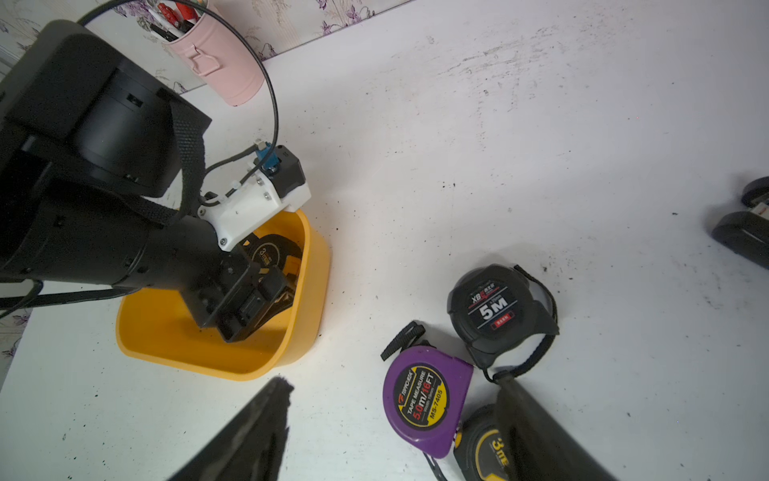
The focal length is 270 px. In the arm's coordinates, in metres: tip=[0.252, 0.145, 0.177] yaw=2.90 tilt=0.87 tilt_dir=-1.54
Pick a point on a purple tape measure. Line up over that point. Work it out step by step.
Purple tape measure: pixel (420, 400)
Spot straight below the gripper: (440, 369)
Offset right in the picture ≈ -0.017 m
Offset up in the picture ≈ -0.022 m
Picture right, in the arm's axes = (cos(yaw), sin(yaw)) = (cos(2.90), sin(2.90)) = (-0.971, 0.239)
Picture up, in the arm's axes = (-sin(yaw), cos(yaw)) = (-0.239, -0.971)
Move = offset right * picture right + offset up * picture up = -0.017 * (-0.971, 0.239) + (-0.022) * (-0.239, -0.971) = (0.022, 0.017) m
Goal = tip + move = (0.252, 0.145) + (0.022, 0.017) = (0.274, 0.162) m
Length of the move = sqrt(0.022^2 + 0.017^2) = 0.028 m
Lined up already (within 0.02 m)? 0.028 >= 0.02, so no
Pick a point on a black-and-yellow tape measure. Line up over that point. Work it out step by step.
Black-and-yellow tape measure: pixel (483, 449)
Spot straight below the gripper: (440, 369)
Offset right in the picture ≈ 0.027 m
Offset up in the picture ≈ -0.049 m
Picture right, in the arm's axes = (cos(yaw), sin(yaw)) = (cos(2.90), sin(2.90)) = (-0.971, 0.239)
Picture up, in the arm's axes = (-sin(yaw), cos(yaw)) = (-0.239, -0.971)
Move = offset right * picture right + offset up * picture up = 0.027 * (-0.971, 0.239) + (-0.049) * (-0.239, -0.971) = (-0.015, 0.054) m
Goal = tip + move = (0.252, 0.145) + (-0.015, 0.054) = (0.237, 0.199) m
Length of the move = sqrt((-0.015)^2 + 0.054^2) = 0.056 m
Lined up already (within 0.02 m)? 0.056 >= 0.02, so no
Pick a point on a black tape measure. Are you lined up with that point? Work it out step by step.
Black tape measure: pixel (494, 308)
Spot straight below the gripper: (440, 369)
Offset right in the picture ≈ 0.047 m
Offset up in the picture ≈ 0.043 m
Picture right, in the arm's axes = (cos(yaw), sin(yaw)) = (cos(2.90), sin(2.90)) = (-0.971, 0.239)
Picture up, in the arm's axes = (-sin(yaw), cos(yaw)) = (-0.239, -0.971)
Move = offset right * picture right + offset up * picture up = 0.047 * (-0.971, 0.239) + 0.043 * (-0.239, -0.971) = (-0.056, -0.031) m
Goal = tip + move = (0.252, 0.145) + (-0.056, -0.031) = (0.196, 0.114) m
Length of the move = sqrt((-0.056)^2 + (-0.031)^2) = 0.064 m
Lined up (within 0.02 m)? 0.064 >= 0.02, so no
